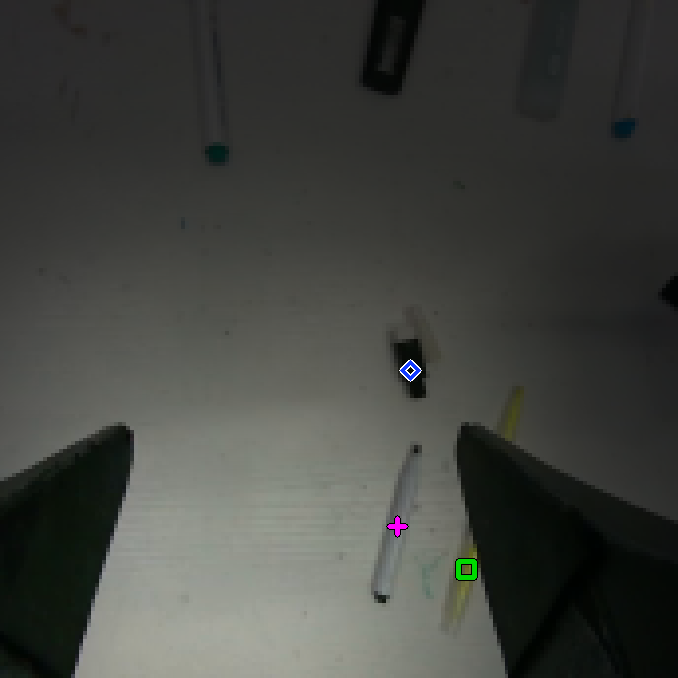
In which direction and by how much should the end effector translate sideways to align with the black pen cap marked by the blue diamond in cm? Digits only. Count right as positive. 5.2
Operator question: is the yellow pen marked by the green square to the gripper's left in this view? No.
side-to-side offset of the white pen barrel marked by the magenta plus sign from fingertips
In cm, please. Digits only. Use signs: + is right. 4.5
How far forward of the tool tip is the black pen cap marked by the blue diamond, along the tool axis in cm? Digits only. 10.9
